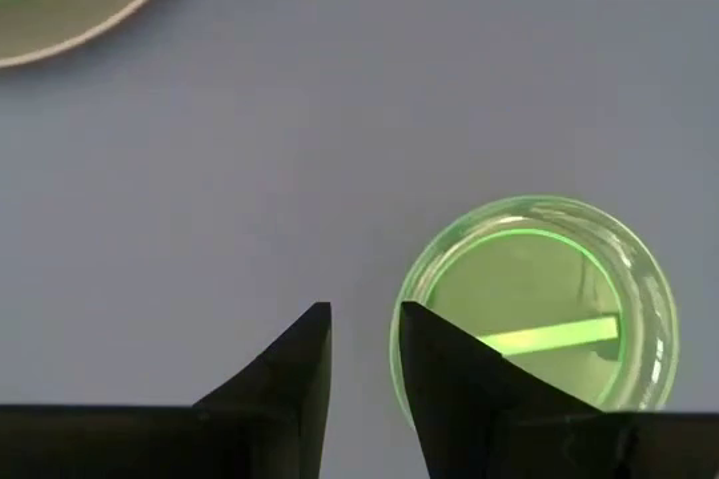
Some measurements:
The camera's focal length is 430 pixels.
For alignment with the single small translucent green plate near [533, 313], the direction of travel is right.
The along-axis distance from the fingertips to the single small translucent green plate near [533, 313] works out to 4 in.
